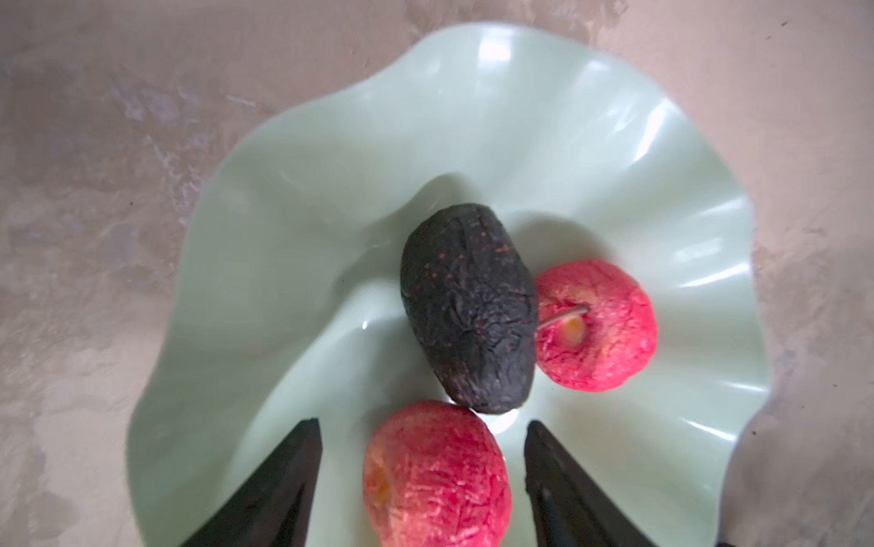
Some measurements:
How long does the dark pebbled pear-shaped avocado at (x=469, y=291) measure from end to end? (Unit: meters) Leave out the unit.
0.080

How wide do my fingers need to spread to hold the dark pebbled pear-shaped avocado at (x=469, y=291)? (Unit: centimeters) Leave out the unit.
4.8

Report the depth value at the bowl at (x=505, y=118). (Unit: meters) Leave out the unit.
0.105

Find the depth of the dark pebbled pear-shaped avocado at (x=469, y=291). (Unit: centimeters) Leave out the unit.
10.9

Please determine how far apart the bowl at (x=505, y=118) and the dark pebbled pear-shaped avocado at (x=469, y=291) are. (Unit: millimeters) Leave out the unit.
57

